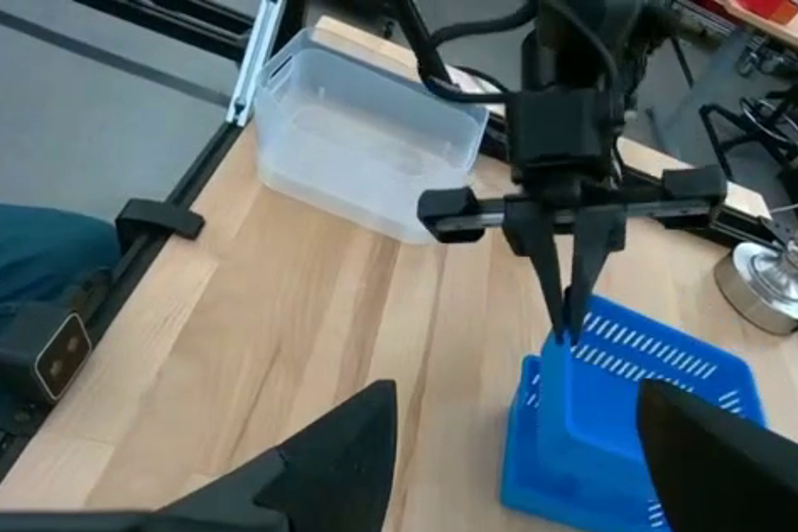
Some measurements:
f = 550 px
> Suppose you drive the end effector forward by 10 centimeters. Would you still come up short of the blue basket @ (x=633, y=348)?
yes
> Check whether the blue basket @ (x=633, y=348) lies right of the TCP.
yes
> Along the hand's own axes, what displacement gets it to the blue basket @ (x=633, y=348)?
right: 11.7 centimeters; down: 11.9 centimeters; forward: 28.0 centimeters
